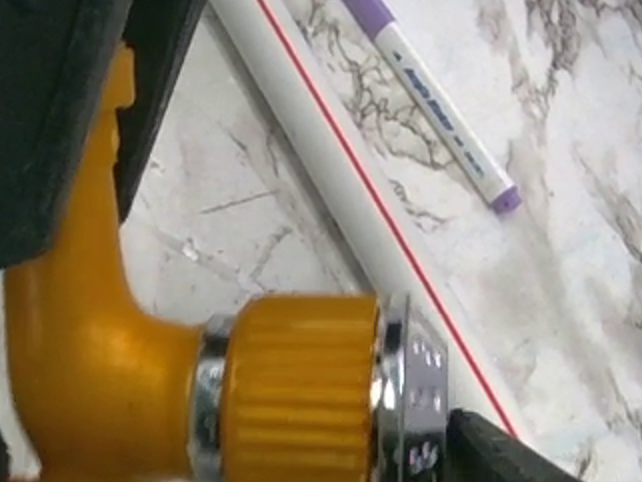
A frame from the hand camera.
(1) What's the distance to the point at (x=641, y=399) from the camera position? Use a full sentence.
Solution: The depth at the point at (x=641, y=399) is 13.7 inches.
(2) What's the distance to the point at (x=273, y=249) from the camera position? Use a full sentence.
Solution: The depth at the point at (x=273, y=249) is 13.4 inches.
(3) What's the distance to the point at (x=611, y=225) from the camera position? Use a full sentence.
Solution: The depth at the point at (x=611, y=225) is 14.7 inches.
(4) What's the distance to the point at (x=239, y=27) from the camera position? Use a full sentence.
Solution: The depth at the point at (x=239, y=27) is 13.8 inches.
(5) What's the distance to the point at (x=305, y=141) from the camera position? Use a full sentence.
Solution: The depth at the point at (x=305, y=141) is 13.4 inches.
(6) What's the distance to the point at (x=567, y=91) from the camera position? Use a full sentence.
Solution: The depth at the point at (x=567, y=91) is 15.5 inches.
(7) Is the point at (x=493, y=451) more distant from the camera than 6 inches? Answer yes or no.
Solution: no
(8) Please give distance of the point at (x=493, y=451) from the point at (x=641, y=399). Use a full sentence.
Solution: Measured point to point, the point at (x=493, y=451) and the point at (x=641, y=399) are 9.9 inches apart.
